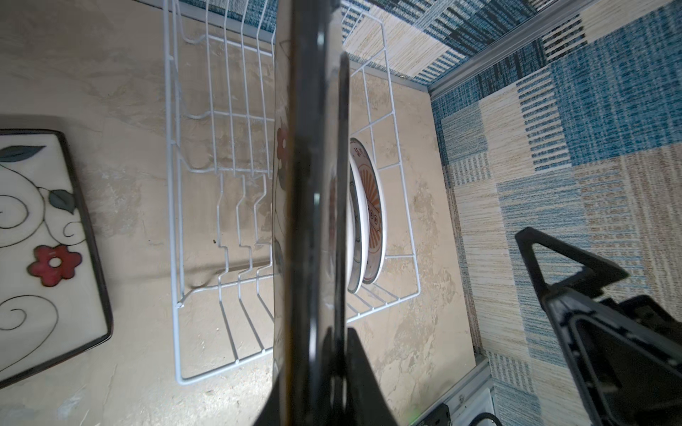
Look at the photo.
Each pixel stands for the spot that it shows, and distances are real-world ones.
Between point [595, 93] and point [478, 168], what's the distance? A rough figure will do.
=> Around 0.24 m.
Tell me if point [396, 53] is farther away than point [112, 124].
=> Yes.
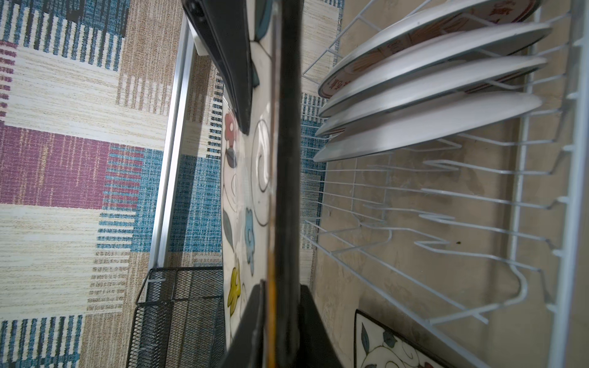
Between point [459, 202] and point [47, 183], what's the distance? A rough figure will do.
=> Around 0.69 m.
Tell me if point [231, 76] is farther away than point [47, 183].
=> No.
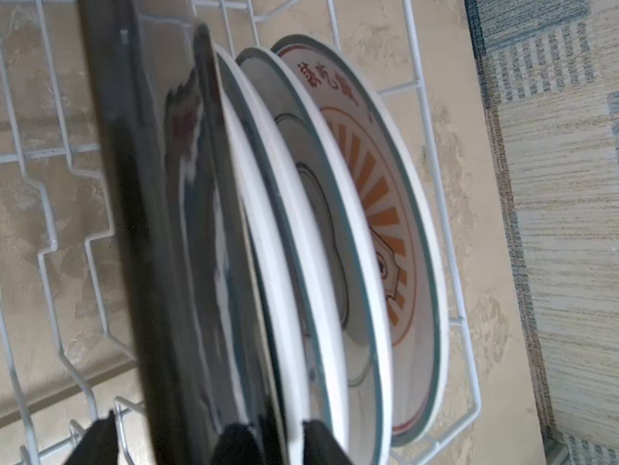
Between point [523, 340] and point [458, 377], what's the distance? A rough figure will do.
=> Around 0.16 m.
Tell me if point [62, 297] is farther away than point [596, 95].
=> No.
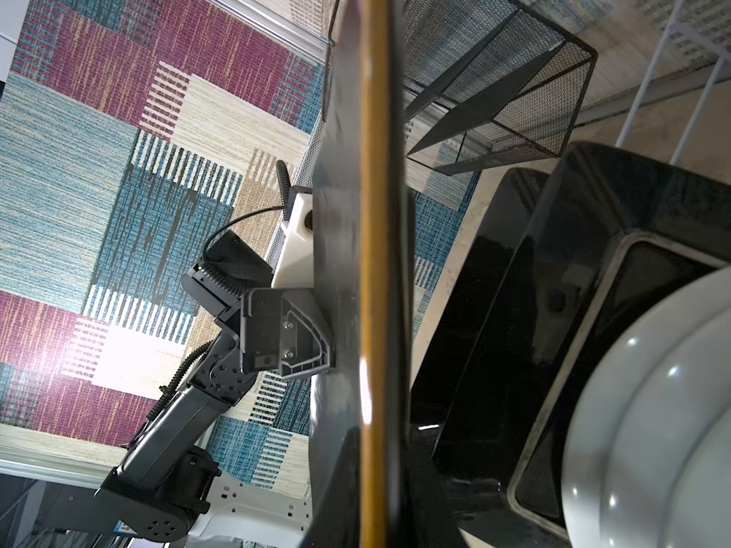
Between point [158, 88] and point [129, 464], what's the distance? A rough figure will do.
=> Around 0.64 m.
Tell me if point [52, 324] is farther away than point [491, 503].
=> Yes.
